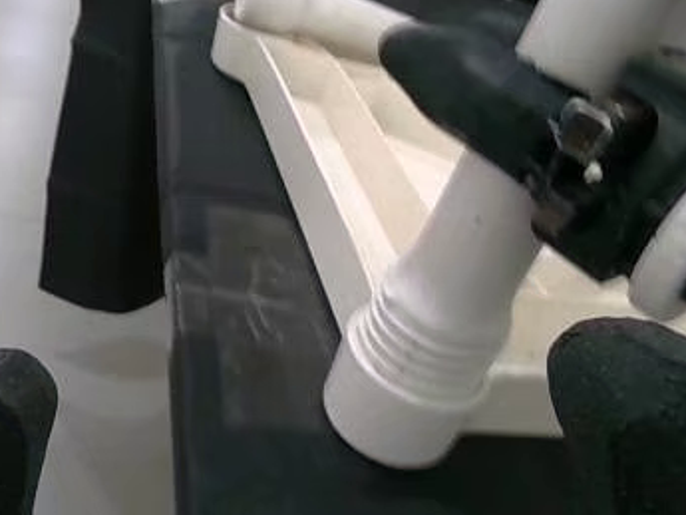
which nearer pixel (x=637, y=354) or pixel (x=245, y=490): Pixel (x=637, y=354)
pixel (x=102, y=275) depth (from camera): 85.1 centimetres
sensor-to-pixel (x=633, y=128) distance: 20.1 centimetres
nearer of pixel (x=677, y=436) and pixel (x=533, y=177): Pixel (x=677, y=436)
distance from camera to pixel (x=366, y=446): 28.4 centimetres
